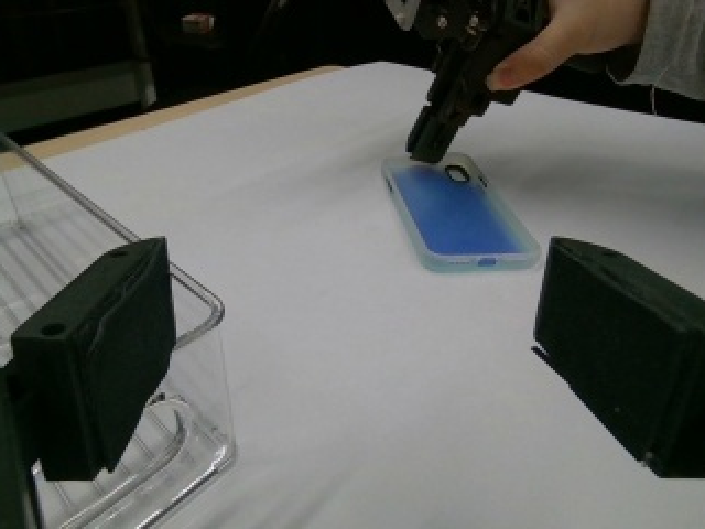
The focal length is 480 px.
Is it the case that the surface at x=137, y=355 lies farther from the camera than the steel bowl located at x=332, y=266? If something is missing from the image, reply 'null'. null
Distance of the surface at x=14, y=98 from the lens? About 140.3 cm.
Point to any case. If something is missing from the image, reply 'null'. x=461, y=217
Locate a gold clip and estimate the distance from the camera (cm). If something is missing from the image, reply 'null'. null
